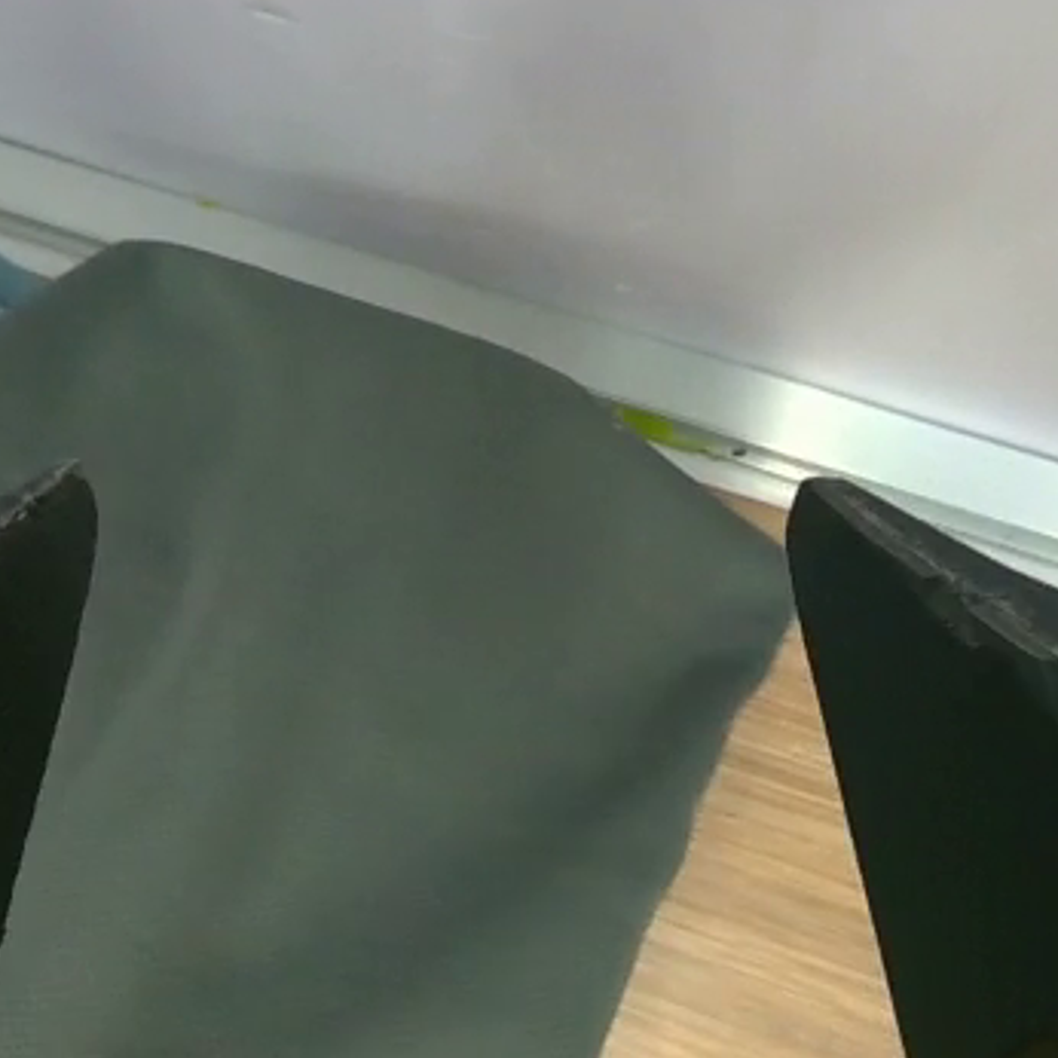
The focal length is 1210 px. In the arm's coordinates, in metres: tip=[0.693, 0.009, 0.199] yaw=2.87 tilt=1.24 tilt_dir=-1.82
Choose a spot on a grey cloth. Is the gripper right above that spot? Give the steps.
Grey cloth: pixel (426, 646)
Going straight down, the gripper lands at: (486, 622)
Offset right in the image ≈ -0.012 m
Offset up in the image ≈ -0.005 m
Image right, in the arm's axes = (cos(yaw), sin(yaw)) = (cos(2.87), sin(2.87)) = (-0.963, 0.268)
Image up, in the arm's axes = (-sin(yaw), cos(yaw)) = (-0.268, -0.963)
Move = offset right * image right + offset up * image up = -0.012 * (-0.963, 0.268) + (-0.005) * (-0.268, -0.963) = (0.013, 0.002) m
Goal = tip + move = (0.693, 0.009) + (0.013, 0.002) = (0.706, 0.011) m
Distance to move = sqrt(0.013^2 + 0.002^2) = 0.013 m
Lined up (within 0.02 m)? 0.013 < 0.02, so yes
